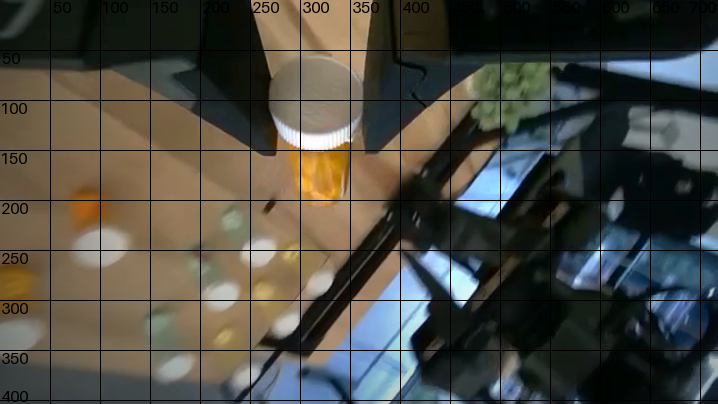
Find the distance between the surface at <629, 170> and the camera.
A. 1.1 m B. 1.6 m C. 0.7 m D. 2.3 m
D.
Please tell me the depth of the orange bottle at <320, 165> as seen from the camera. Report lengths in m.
0.1 m
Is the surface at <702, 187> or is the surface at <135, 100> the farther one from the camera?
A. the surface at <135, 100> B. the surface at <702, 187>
B.
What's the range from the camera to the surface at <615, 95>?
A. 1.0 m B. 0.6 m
B.
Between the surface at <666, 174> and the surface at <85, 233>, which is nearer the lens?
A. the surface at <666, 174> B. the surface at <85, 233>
B.
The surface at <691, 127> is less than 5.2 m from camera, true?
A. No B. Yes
B.
